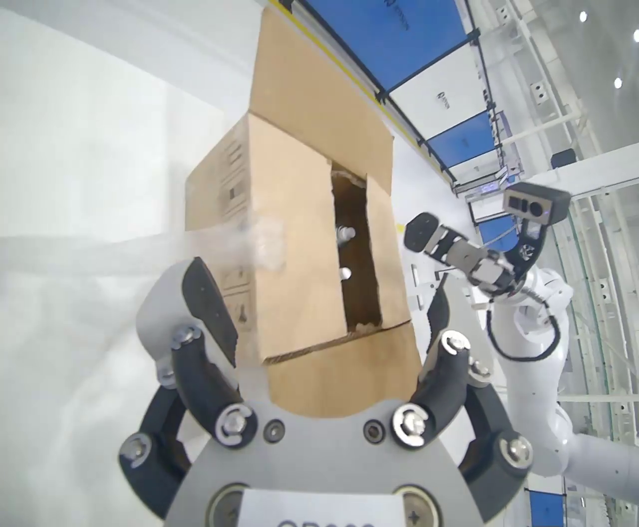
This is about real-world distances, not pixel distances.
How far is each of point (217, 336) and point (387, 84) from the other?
3.28 m

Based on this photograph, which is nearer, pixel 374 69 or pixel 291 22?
pixel 291 22

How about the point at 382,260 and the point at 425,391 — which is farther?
the point at 382,260

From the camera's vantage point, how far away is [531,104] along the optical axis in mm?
4377

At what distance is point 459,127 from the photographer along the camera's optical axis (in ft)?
11.10

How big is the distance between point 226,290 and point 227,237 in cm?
5.1

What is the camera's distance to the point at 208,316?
9.6 cm

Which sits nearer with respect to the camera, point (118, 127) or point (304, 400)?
point (304, 400)

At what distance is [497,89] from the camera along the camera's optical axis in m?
4.49

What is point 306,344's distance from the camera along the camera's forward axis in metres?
0.23

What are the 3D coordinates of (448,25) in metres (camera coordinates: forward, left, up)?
(1.960, -1.093, 2.142)

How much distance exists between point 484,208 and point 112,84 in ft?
21.82

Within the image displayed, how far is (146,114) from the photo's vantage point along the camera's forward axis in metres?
0.30

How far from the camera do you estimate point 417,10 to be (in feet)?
6.03

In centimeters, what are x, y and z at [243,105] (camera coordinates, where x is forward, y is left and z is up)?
(122.5, 43.4, 83.5)

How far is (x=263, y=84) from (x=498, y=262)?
0.34 meters

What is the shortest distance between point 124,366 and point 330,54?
2.69 meters

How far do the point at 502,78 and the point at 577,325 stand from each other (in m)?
5.72

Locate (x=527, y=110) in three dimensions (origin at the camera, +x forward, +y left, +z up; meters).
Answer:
(4.411, -4.005, 3.067)

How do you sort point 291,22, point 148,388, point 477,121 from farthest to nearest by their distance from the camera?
point 477,121, point 291,22, point 148,388

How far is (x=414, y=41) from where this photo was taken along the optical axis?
2.11 metres

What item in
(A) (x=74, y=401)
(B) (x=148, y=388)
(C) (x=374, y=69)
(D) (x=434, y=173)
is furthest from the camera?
(D) (x=434, y=173)

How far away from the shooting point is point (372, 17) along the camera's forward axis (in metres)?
1.88
